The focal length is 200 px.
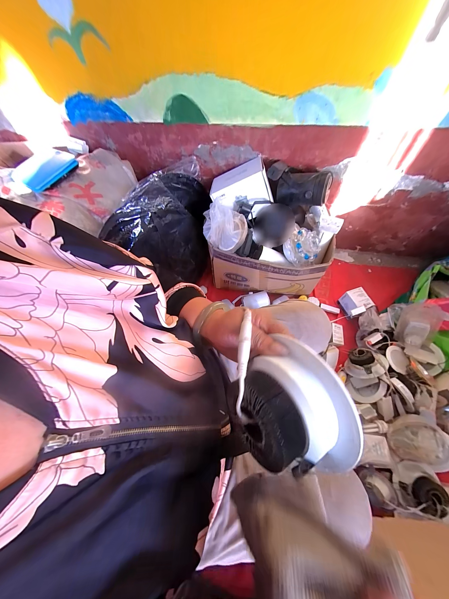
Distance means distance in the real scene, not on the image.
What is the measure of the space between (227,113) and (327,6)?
0.288 metres

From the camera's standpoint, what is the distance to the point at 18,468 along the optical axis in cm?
11.5

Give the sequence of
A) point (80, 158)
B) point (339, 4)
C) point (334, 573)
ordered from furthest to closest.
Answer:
point (80, 158) > point (339, 4) > point (334, 573)

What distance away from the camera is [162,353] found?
0.744 feet

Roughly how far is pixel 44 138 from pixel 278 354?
4.208 ft

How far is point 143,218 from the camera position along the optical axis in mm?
701

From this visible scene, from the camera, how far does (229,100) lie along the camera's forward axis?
566mm

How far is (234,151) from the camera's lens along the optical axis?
0.694 metres

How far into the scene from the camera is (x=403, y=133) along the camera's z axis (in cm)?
55.7

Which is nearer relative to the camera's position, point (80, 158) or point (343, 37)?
point (343, 37)

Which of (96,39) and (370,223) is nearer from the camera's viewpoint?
(96,39)

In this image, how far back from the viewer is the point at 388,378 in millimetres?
637

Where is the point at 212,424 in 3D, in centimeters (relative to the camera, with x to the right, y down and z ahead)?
(-1.4, 13.9, 21.7)

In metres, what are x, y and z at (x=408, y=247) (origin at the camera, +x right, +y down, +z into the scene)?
(0.859, -0.243, 0.910)

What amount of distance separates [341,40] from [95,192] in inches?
35.27

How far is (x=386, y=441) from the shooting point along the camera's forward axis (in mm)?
605

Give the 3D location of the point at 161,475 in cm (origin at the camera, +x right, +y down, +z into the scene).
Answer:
(-5.6, 15.5, 17.2)

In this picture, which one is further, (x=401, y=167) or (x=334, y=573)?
(x=401, y=167)

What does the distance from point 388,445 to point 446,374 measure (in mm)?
316

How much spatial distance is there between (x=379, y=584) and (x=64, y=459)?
0.194 metres

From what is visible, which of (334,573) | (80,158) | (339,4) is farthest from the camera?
(80,158)

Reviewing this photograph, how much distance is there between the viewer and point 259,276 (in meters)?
0.760

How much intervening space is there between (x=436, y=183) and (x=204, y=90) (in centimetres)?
80.4
